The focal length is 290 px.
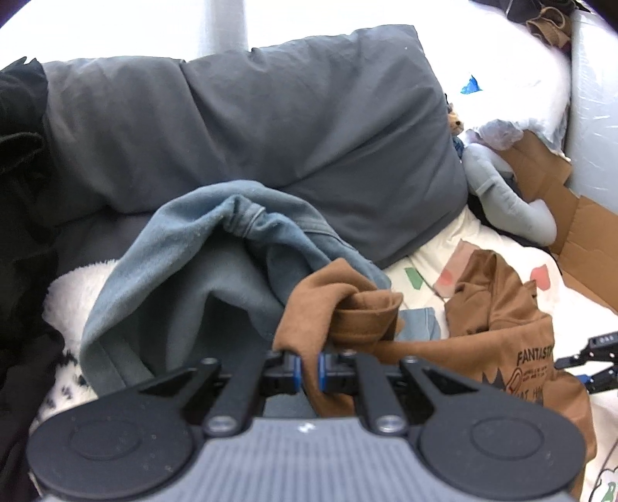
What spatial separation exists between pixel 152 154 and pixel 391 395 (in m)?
0.31

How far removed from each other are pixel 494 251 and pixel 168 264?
487mm

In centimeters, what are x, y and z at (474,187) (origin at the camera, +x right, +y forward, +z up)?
(33.5, 48.6, 17.6)

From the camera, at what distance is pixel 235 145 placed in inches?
11.33

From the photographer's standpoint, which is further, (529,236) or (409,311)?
(529,236)

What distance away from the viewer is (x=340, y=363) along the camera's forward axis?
4.22 inches

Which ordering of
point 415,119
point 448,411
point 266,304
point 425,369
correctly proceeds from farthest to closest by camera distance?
point 415,119
point 266,304
point 425,369
point 448,411

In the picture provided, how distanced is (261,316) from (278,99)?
25.1 cm

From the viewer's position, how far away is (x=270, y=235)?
20.9cm

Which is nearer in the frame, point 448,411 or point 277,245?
point 448,411

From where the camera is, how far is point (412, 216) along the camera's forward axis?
0.45m

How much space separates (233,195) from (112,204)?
17.5cm

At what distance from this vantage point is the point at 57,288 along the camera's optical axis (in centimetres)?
19.7

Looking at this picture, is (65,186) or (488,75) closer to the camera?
(65,186)

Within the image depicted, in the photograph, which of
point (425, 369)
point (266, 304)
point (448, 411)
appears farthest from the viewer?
point (266, 304)

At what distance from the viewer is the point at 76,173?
0.720ft

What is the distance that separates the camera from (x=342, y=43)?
32.8 cm

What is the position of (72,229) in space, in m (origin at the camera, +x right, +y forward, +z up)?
(-0.269, 0.252, 0.054)

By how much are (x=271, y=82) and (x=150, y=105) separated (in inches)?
5.64

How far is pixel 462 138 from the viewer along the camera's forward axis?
0.59 m

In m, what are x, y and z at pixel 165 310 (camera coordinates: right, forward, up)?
(-0.099, 0.186, -0.024)

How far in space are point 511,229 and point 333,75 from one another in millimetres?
445

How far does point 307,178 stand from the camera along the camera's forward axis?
1.157 ft
